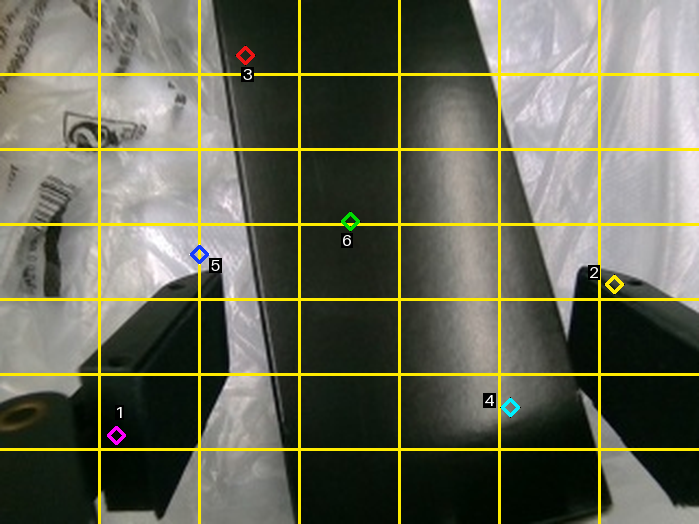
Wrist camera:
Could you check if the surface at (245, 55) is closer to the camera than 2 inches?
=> no
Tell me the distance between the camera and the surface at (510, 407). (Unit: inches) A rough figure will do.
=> 3
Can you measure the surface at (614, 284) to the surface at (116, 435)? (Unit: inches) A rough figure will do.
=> 3
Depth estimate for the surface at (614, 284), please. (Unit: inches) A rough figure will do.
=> 3
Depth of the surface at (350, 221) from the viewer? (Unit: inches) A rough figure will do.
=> 3
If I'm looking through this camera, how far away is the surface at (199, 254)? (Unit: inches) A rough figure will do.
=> 5
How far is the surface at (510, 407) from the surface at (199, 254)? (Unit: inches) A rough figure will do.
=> 4
